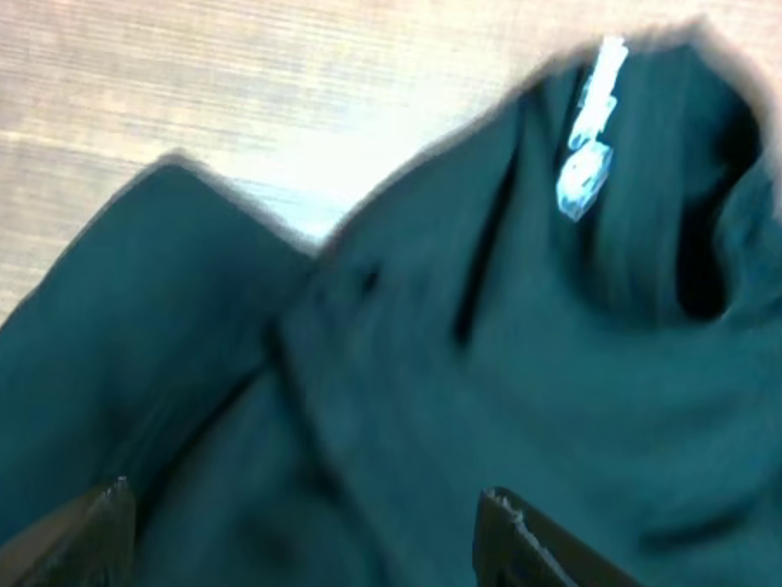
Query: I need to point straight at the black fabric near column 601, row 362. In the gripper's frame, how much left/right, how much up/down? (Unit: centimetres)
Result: 11.2 cm right, then 4.0 cm down
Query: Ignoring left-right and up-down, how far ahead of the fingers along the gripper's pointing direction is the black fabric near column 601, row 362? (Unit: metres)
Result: 0.112 m
